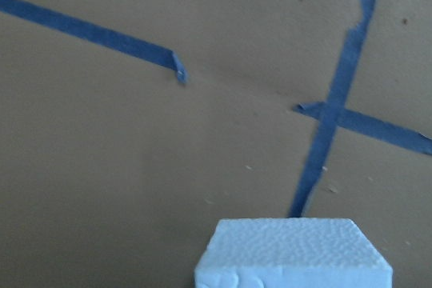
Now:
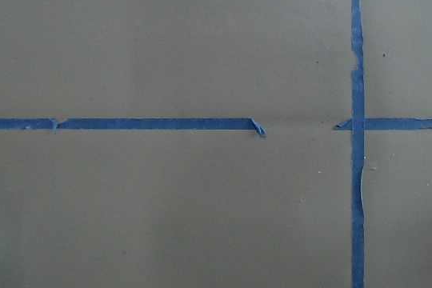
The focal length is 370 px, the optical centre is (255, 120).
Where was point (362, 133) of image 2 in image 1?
[333, 129]
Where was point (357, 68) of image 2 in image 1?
[357, 28]
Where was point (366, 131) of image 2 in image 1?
[339, 129]
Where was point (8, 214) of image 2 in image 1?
out of view
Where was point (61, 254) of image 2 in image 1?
out of view
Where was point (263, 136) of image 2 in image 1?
[182, 84]
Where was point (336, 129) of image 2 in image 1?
[295, 110]
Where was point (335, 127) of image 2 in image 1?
[295, 107]
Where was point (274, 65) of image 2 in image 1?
out of view
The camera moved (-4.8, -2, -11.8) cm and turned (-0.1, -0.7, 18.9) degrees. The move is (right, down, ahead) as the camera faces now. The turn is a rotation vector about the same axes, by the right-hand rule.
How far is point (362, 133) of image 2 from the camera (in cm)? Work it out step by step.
In image 1: (333, 129)
Lens distortion: small
Corrected for the turn = (333, 129) rotated by (0.1, 0.7, -18.9) degrees = (336, 102)
Shift in y = 102 - 133 = -31 px
Pixels from centre = 102 - 120 = -18 px
Depth = (focal length * move down - pixels from centre * move ahead) / shift = (370 * (-2) - (-18) * (-11.8)) / (-31) = (-740 - 212.4) / (-31) = -952.4 / (-31) = 30.7 cm
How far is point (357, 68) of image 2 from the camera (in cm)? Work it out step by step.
In image 1: (357, 28)
Lens distortion: small
Corrected for the turn = (357, 28) rotated by (0.1, 0.7, -18.9) degrees = (326, -2)
Shift in y = -2 - 68 = -70 px
Pixels from centre = -2 - 120 = -122 px
Depth = (focal length * move down - pixels from centre * move ahead) / shift = (370 * (-2) - (-122) * (-11.8)) / (-70) = (-740 - 1439.6) / (-70) = -2179.6 / (-70) = 31.1 cm
